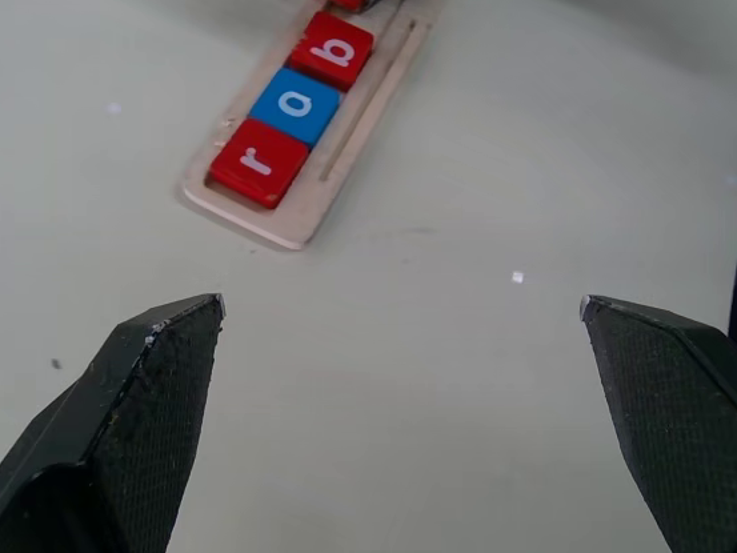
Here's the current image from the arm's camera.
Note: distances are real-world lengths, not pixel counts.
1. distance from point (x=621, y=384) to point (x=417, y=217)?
~14.0 cm
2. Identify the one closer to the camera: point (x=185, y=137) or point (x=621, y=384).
point (x=621, y=384)
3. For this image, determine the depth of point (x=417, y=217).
~22.0 cm
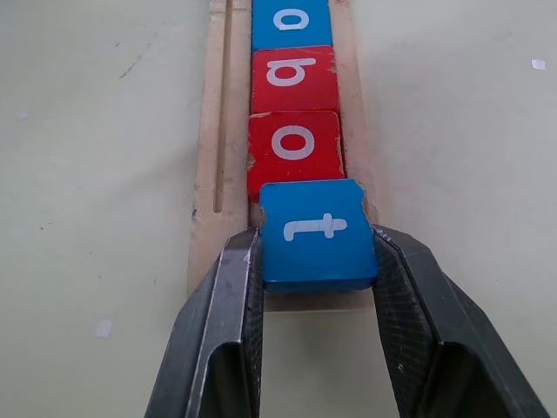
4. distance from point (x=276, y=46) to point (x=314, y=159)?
~5.0 cm
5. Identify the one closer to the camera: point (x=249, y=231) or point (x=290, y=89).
point (x=249, y=231)
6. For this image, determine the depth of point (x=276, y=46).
~12.7 cm
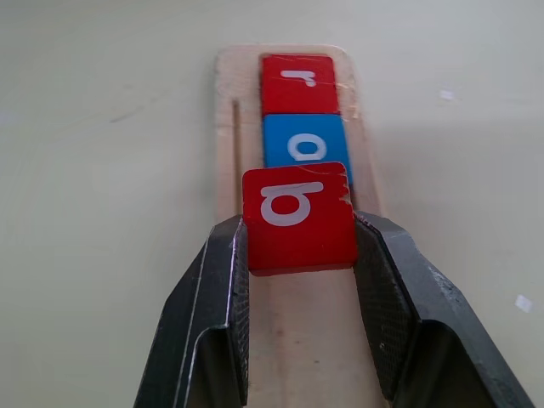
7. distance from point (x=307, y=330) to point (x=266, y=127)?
~7.4 cm
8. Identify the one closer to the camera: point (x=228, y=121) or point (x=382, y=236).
point (x=382, y=236)
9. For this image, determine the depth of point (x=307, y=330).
~10.2 cm
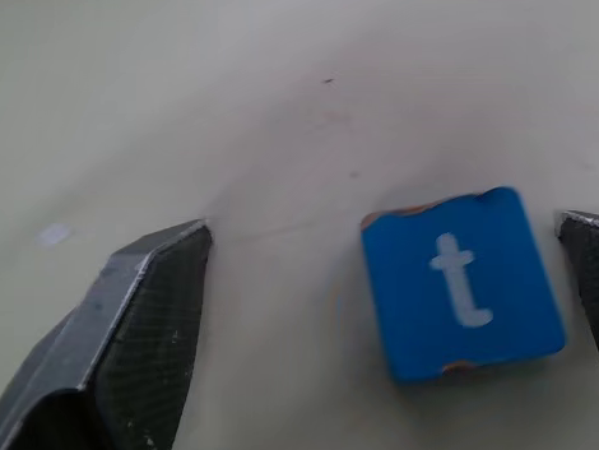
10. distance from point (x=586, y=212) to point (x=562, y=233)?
~0.9 cm
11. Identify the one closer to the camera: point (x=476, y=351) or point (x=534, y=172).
point (x=476, y=351)
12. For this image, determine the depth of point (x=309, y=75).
~12.3 cm
